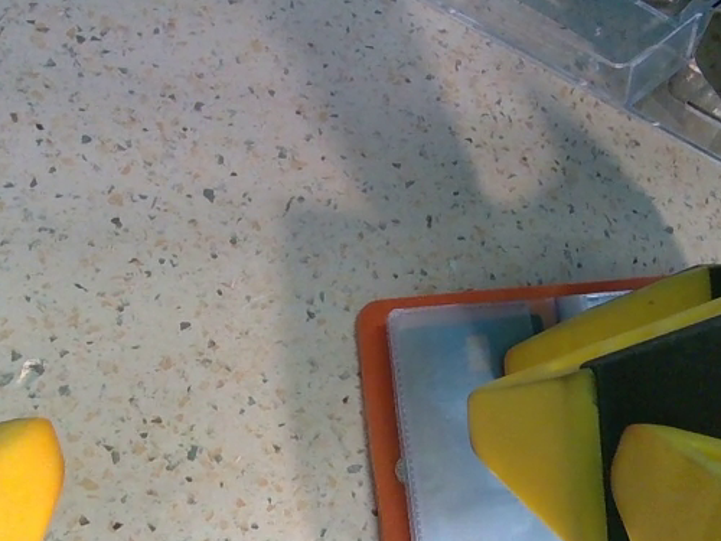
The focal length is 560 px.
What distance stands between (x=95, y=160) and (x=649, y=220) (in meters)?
0.201

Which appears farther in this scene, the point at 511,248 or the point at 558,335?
the point at 511,248

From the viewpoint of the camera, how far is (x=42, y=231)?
0.151 metres

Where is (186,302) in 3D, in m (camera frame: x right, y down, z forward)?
(-0.050, 0.009, 0.161)

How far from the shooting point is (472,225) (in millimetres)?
197

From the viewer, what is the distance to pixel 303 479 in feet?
0.536

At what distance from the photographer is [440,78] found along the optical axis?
0.665ft

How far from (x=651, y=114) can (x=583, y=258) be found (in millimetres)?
70

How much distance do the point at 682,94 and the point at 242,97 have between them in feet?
0.552

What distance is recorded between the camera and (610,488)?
0.099 meters

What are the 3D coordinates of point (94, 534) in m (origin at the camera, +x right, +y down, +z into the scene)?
(-0.069, 0.068, 0.143)

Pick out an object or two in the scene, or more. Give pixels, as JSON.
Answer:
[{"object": "clear acrylic tray", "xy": [545, 3]}]

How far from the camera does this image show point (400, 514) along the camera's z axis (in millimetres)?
170

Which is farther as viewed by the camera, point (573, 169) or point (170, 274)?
point (573, 169)

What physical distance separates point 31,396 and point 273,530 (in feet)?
0.247

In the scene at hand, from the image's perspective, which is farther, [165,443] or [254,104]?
[254,104]

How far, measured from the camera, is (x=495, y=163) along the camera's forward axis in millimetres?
204

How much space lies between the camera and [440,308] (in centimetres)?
18.6
